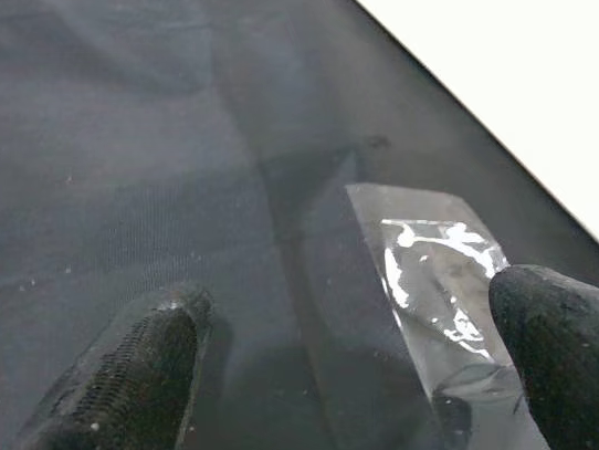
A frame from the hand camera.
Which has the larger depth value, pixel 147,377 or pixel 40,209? pixel 40,209
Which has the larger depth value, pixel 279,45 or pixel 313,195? pixel 279,45
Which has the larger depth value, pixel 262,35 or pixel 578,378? pixel 262,35
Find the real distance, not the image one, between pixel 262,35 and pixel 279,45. 0.7 inches
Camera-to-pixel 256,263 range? 6.7 inches
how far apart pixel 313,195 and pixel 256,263 1.9 inches
